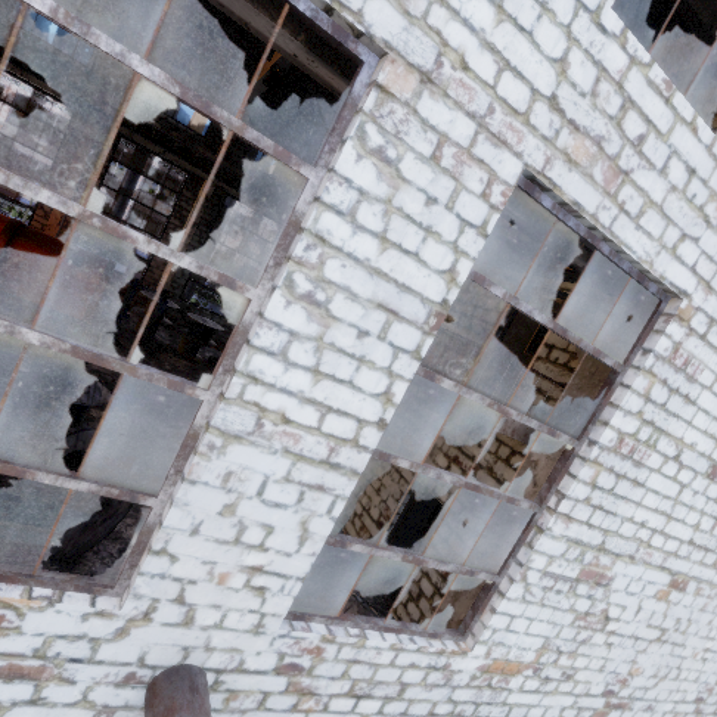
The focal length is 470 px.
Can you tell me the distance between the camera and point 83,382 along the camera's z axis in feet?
31.2

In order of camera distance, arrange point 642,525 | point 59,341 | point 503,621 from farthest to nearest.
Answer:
point 642,525 → point 503,621 → point 59,341

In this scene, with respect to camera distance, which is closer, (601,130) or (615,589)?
(601,130)

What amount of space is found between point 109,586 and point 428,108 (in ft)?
16.3

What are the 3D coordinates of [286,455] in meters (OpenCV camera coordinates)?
(-0.67, 0.89, 4.28)

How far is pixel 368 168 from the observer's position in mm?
3791

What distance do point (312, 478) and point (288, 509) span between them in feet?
1.23

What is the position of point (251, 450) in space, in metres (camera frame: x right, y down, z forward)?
(-0.96, 0.82, 4.12)

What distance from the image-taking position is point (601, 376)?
264 inches

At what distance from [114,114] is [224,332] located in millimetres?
9663

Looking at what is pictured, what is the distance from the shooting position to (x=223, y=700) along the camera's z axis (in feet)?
15.9

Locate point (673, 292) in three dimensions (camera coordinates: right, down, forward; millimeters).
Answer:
(3648, -761, 5721)

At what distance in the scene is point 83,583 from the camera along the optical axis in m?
4.04

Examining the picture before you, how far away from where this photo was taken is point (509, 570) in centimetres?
628

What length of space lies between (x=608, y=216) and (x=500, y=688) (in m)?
6.43

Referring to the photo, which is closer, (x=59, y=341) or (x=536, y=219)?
(x=59, y=341)

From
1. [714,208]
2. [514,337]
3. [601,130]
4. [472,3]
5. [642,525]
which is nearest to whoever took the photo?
[472,3]

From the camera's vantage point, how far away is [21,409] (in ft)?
28.8

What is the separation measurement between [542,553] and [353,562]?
182 inches

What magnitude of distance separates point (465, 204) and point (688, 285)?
10.8 feet

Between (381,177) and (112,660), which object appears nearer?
(381,177)

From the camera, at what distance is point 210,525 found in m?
4.18

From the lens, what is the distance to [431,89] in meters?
3.81
